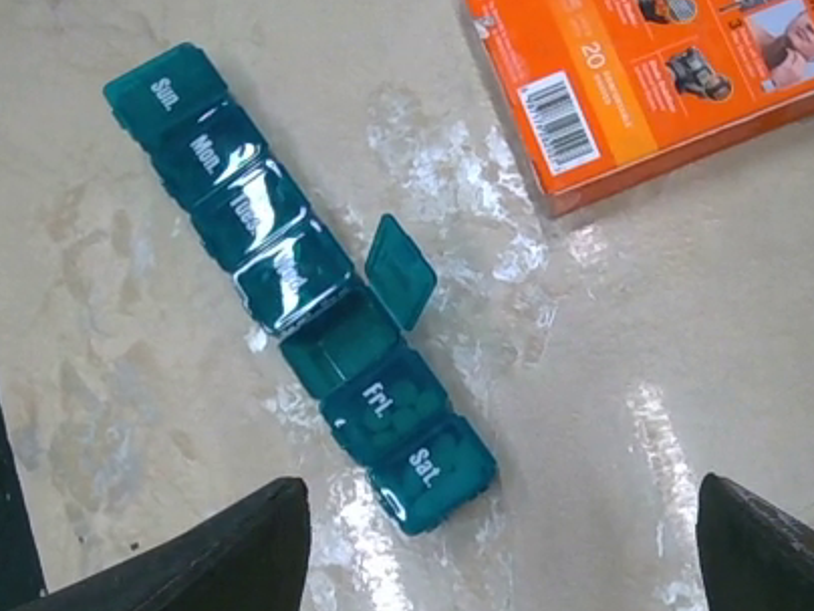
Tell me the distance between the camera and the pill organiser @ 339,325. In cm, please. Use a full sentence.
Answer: The depth of the pill organiser @ 339,325 is 28.4 cm.
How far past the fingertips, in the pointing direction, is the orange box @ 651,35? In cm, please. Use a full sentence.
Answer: Projected onto the approach axis, the distance from the fingertips to the orange box @ 651,35 comes to 19.5 cm.
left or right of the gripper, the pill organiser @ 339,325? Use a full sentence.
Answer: For alignment with the pill organiser @ 339,325, the direction of travel is left.
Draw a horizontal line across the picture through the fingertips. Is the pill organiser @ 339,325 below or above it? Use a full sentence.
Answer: In the picture, the pill organiser @ 339,325 is above the fingertips.
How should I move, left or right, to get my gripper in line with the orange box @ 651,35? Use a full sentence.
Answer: To bring the tool in line with the orange box @ 651,35, nudge it right.
